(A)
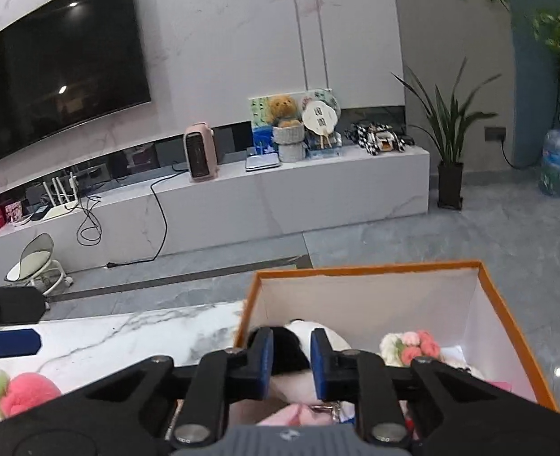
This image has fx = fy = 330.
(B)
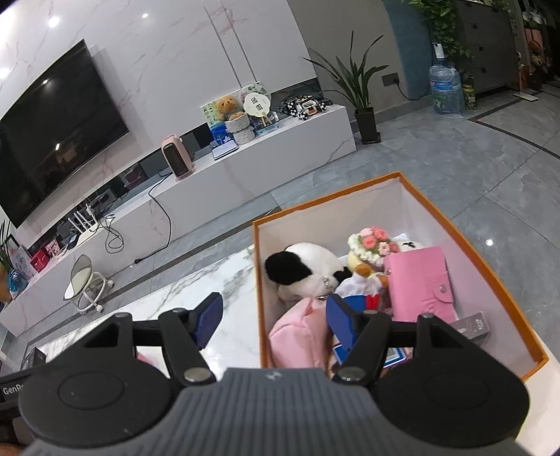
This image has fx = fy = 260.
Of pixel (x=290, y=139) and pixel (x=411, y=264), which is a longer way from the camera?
pixel (x=290, y=139)
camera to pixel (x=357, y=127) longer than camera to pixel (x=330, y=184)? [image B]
yes
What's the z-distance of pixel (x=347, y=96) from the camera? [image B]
1.47 m
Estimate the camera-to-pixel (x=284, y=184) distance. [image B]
1.54 m
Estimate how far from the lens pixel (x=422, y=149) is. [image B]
1.30 m
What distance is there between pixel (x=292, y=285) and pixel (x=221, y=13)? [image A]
1.48 m
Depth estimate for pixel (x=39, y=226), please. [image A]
1.37 m
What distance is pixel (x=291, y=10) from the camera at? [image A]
1.33 m
